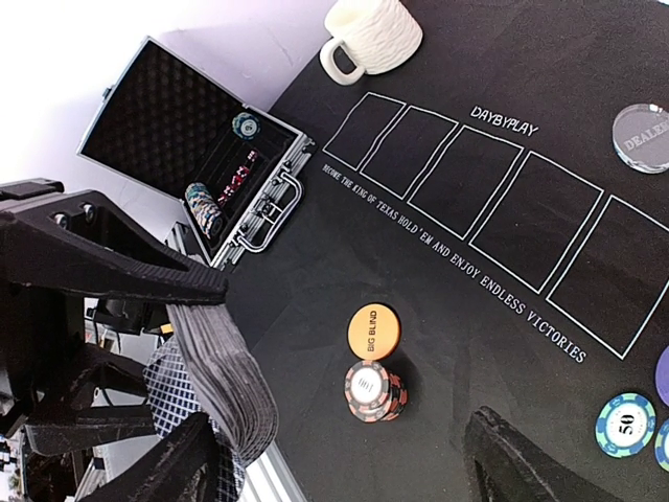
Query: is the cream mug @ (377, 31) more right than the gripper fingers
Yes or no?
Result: Yes.
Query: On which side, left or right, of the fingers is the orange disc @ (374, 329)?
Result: Right.
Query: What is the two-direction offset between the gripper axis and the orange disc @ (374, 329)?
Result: Right by 3.2 centimetres; down by 10.0 centimetres.
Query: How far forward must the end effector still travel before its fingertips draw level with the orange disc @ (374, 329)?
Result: About 17.5 centimetres.
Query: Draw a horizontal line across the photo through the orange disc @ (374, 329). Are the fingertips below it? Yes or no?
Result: Yes.
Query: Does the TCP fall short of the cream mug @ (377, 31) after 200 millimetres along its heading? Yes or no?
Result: Yes.
